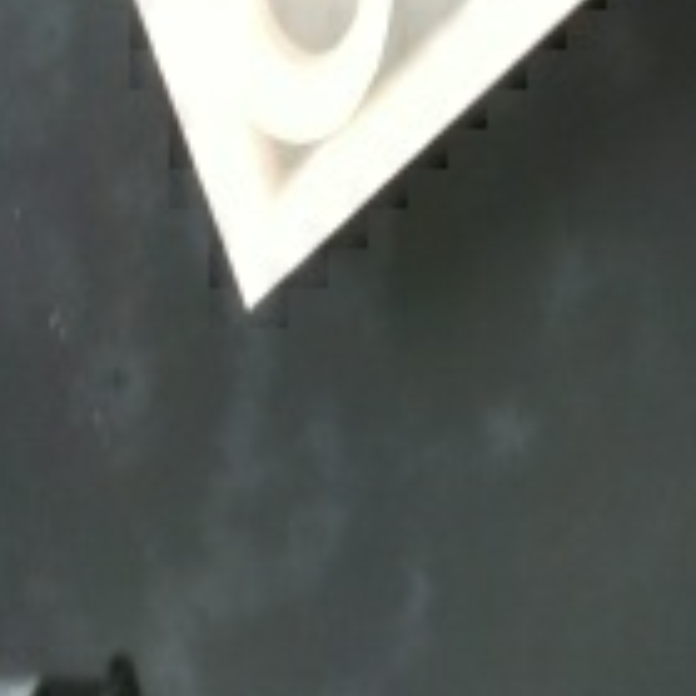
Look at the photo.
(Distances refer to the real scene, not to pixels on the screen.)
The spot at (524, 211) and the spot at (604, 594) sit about 0.06 metres from each other.
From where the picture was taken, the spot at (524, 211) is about 0.17 metres away.
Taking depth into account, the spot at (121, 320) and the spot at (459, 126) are 0.08 metres apart.
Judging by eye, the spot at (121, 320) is 0.18 metres from the camera.
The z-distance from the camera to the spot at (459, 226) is 0.17 metres.
